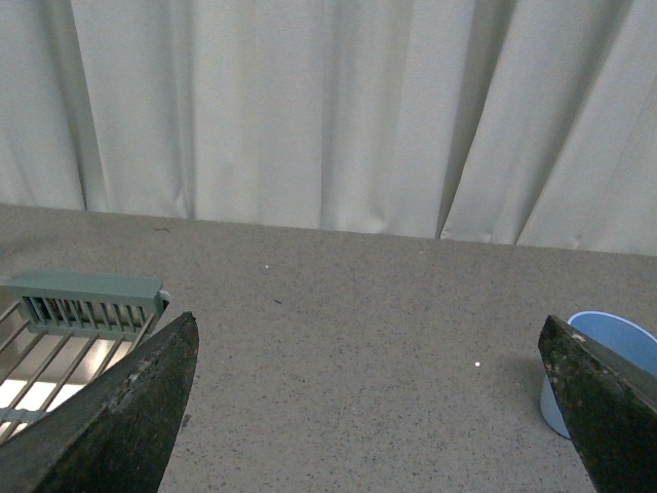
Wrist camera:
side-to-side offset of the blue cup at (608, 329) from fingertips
10 inches to the right
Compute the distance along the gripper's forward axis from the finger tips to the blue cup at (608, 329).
8 inches
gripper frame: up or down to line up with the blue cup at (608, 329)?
down
